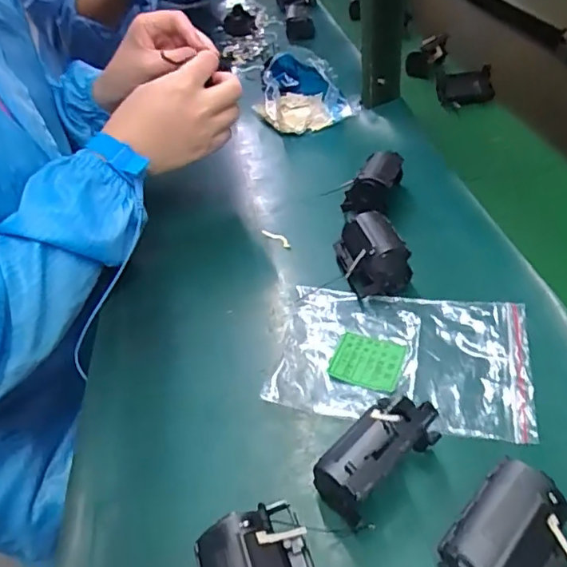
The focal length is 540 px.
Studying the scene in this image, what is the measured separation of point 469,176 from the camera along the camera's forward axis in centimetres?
65.2

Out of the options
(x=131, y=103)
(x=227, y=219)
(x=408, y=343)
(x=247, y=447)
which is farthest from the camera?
(x=227, y=219)

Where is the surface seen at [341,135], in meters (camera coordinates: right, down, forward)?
(0.074, -0.190, 0.680)

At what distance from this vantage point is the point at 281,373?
0.389m

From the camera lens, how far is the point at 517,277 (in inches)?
16.52

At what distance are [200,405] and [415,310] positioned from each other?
17.8 cm

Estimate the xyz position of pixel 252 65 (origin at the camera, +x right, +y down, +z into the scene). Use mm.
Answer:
(-51, -364, 888)

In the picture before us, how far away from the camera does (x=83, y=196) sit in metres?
0.445

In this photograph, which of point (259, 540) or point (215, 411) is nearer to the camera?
point (259, 540)

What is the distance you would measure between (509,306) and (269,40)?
0.750 metres

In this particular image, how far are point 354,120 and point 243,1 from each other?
63.9 cm

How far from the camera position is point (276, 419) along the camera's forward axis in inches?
14.40

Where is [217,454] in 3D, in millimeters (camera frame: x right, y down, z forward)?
(-42, 109, 354)

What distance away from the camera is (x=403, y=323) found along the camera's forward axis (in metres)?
0.413

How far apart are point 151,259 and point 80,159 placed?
11.3 cm

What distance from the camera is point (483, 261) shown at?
0.449 meters

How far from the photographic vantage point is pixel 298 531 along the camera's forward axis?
28.6 centimetres

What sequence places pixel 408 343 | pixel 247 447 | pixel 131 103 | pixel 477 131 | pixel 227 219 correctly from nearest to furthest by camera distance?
pixel 247 447
pixel 408 343
pixel 131 103
pixel 227 219
pixel 477 131

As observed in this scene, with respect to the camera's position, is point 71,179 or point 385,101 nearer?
point 71,179

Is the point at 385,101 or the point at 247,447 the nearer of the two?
the point at 247,447

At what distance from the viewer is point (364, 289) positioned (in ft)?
1.428

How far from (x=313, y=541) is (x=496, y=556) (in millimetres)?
100

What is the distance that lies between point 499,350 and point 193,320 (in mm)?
243
